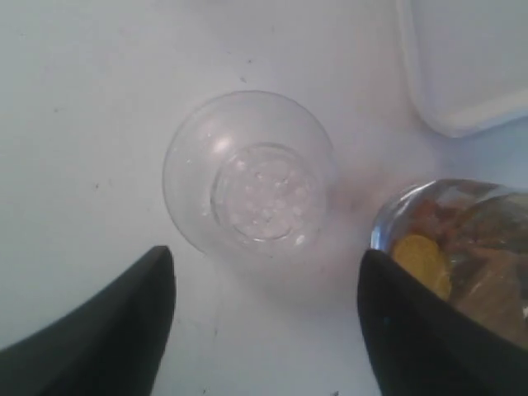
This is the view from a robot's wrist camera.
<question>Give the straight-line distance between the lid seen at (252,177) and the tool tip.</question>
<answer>About 10.5 cm</answer>
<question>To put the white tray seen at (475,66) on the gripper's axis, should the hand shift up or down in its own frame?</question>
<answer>Up</answer>
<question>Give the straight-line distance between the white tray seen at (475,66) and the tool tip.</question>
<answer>About 18.5 cm</answer>
